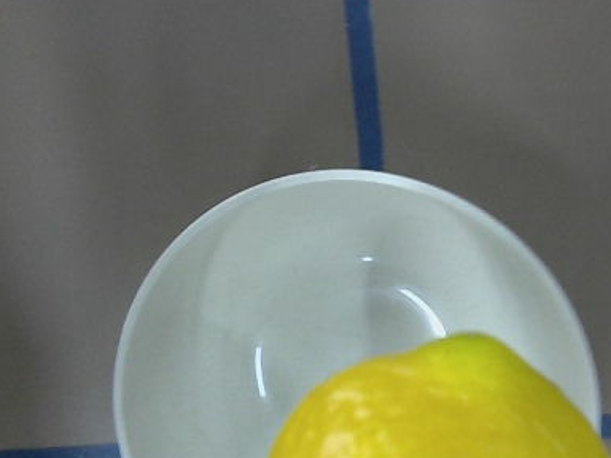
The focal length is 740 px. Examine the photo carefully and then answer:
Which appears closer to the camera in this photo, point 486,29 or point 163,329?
point 163,329

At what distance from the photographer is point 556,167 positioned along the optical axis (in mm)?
277

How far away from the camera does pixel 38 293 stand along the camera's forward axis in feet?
1.066

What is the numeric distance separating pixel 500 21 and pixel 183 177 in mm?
139

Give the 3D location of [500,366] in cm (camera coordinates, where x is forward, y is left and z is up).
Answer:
(15.5, -4.2, -3.0)

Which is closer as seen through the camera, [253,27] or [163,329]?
[163,329]

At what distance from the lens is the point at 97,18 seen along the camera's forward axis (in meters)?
0.311

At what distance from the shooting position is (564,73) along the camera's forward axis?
274 millimetres

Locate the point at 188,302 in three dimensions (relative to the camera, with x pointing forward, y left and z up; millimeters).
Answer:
(261, 40, -26)

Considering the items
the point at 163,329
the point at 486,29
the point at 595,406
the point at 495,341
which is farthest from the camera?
the point at 486,29

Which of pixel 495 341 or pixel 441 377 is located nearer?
pixel 441 377

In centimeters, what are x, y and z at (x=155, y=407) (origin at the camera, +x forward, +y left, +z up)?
(25.9, 5.2, -6.2)

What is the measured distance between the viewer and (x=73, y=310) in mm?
322

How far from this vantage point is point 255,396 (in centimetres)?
29.3

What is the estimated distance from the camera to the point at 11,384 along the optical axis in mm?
331

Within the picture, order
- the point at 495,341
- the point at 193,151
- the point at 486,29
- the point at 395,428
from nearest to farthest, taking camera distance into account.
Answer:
the point at 395,428 < the point at 495,341 < the point at 486,29 < the point at 193,151

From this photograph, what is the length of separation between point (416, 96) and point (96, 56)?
13.1 cm

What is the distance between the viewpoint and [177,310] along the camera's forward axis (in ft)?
0.848

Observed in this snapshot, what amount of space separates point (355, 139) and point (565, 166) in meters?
0.082

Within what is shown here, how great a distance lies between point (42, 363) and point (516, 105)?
0.738ft

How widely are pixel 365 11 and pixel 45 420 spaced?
0.219m

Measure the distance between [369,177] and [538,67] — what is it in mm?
100

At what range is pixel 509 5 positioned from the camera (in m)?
0.276
